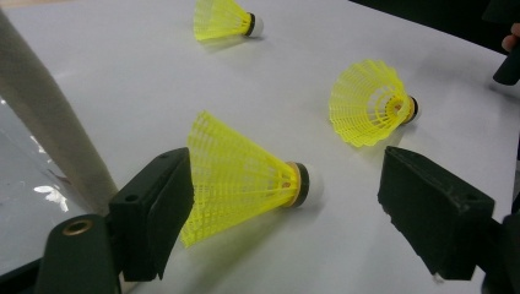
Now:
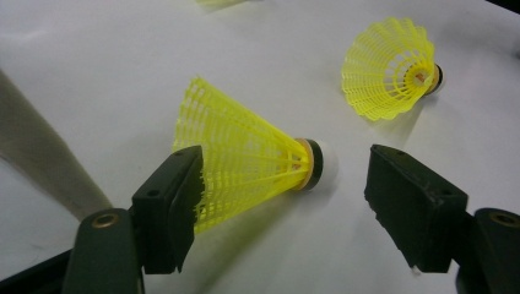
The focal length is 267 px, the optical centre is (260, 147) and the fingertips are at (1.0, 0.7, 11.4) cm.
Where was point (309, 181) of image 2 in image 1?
[297, 198]
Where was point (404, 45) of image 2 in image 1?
[381, 81]
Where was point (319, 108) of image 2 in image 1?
[309, 136]
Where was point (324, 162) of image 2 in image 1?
[310, 183]
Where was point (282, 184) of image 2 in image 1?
[273, 201]
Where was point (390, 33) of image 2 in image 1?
[368, 72]
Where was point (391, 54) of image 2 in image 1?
[372, 89]
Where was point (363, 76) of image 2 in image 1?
[348, 108]
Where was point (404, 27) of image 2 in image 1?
[378, 67]
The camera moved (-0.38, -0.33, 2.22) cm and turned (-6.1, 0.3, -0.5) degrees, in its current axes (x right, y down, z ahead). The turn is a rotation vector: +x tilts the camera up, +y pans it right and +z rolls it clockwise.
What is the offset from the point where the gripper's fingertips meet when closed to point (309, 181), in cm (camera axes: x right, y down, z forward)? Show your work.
Same point in image 1: (297, 198)
Lens distortion: small
Without the rotation = (297, 198) rotated by (6.1, -0.3, 0.5) degrees = (295, 169)
Parallax in x = 295 − 309 = -14 px
Pixels from centre = 295 − 260 = 35 px
Depth = (focal length × move right − pixels from centre × move ahead) / parallax = (267 × (-0.38) − 35 × 2.22) / (-14) = (-101.46 − 77.7) / (-14) = -179.16 / (-14) = 12.8 cm
Right of the camera = (x − centre x) × depth / focal length = (309 − 260) × 12.8 / 267 = 2.3 cm
Down from the camera = (y − centre y) × depth / focal length = (181 − 147) × 12.8 / 267 = 1.6 cm
Offset = (right, down, depth) − fingertips = (2.3, 1.6, 12.8) − (1.0, 0.7, 11.4) = (1.3, 0.9, 1.4) cm
Is that point where the fingertips would close? maybe
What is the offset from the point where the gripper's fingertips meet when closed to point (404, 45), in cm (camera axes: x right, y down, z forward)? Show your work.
Same point in image 1: (381, 81)
Lens distortion: small
Without the rotation = (381, 81) rotated by (6.1, -0.3, 0.5) degrees = (384, 51)
Parallax in x = 384 − 404 = -20 px
Pixels from centre = 384 − 260 = 124 px
Depth = (focal length × move right − pixels from centre × move ahead) / parallax = (267 × (-0.38) − 124 × 2.22) / (-20) = (-101.46 − 275.28) / (-20) = -376.74 / (-20) = 18.8 cm
Right of the camera = (x − centre x) × depth / focal length = (404 − 260) × 18.8 / 267 = 10.1 cm
Down from the camera = (y − centre y) × depth / focal length = (45 − 147) × 18.8 / 267 = -7.2 cm
Offset = (right, down, depth) − fingertips = (10.1, -7.2, 18.8) − (1.0, 0.7, 11.4) = (9.1, -7.9, 7.4) cm
Is that point where the fingertips would close? no
